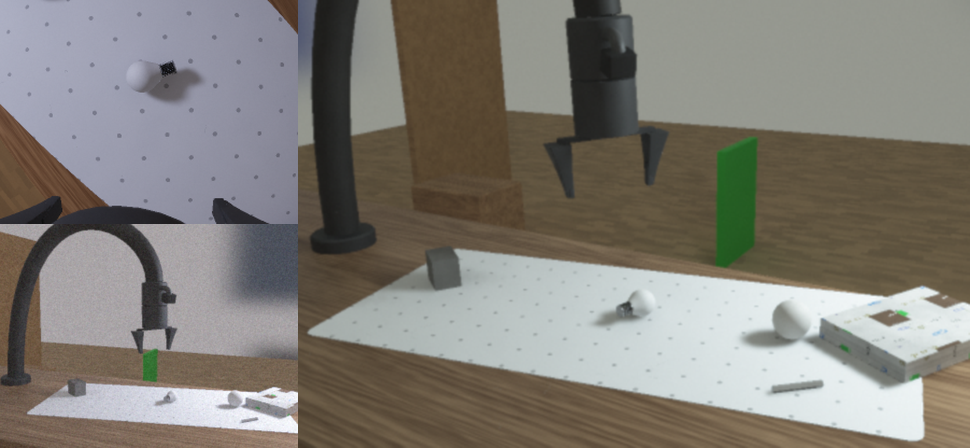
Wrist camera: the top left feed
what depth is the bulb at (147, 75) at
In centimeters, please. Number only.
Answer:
23.0
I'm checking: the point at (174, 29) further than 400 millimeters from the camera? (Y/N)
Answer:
N
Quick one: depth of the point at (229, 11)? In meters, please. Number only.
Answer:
0.247
